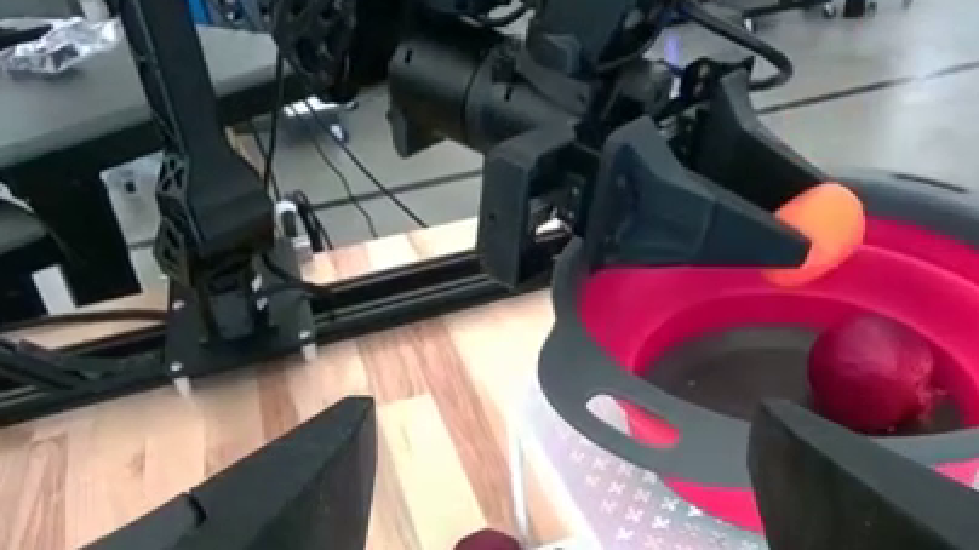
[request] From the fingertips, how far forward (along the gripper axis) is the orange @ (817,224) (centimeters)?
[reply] 20.0 centimeters
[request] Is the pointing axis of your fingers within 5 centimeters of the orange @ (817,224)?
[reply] no
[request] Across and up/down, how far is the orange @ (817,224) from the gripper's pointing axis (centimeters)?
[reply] 11.7 centimeters right, 2.6 centimeters down
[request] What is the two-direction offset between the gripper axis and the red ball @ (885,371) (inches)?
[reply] 6.2 inches right, 3.6 inches down
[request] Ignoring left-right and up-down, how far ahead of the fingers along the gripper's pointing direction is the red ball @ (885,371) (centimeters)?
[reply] 20.1 centimeters
